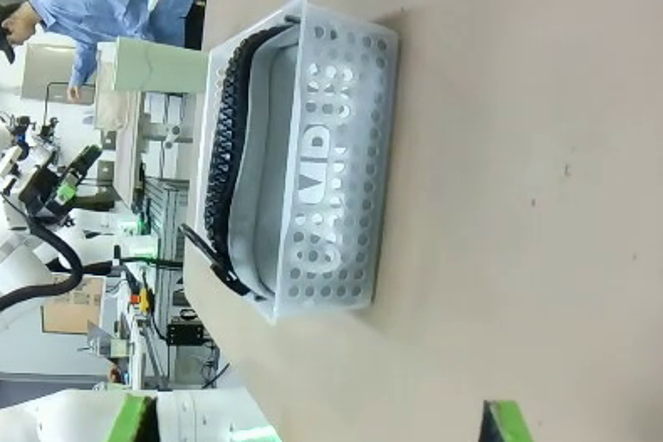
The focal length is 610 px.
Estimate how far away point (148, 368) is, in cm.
218.3
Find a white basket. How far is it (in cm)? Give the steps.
Position in the image: (344, 64)
Opposite edges: (277, 319), (308, 4)
Size in the image = √((308 − 277)² + (319 − 4)²) = 317 px
True size ≈ 19.8 cm
Distance = focal length × true size / size in the image = 610 × 19.8 / 317 = 38.1 cm
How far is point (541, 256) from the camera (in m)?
0.27
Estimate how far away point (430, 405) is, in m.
0.38
